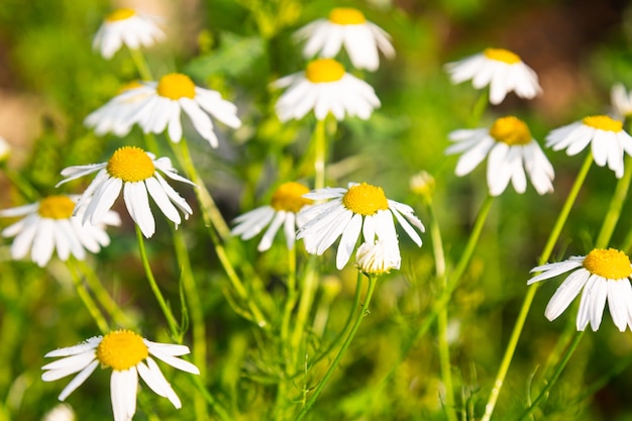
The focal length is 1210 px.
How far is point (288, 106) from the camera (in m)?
0.263
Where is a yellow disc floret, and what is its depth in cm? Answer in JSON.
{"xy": [121, 349], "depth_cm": 20.4}
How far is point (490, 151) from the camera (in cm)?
25.6
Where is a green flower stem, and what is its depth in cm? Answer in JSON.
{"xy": [158, 290], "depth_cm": 21.7}
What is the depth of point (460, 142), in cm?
26.2
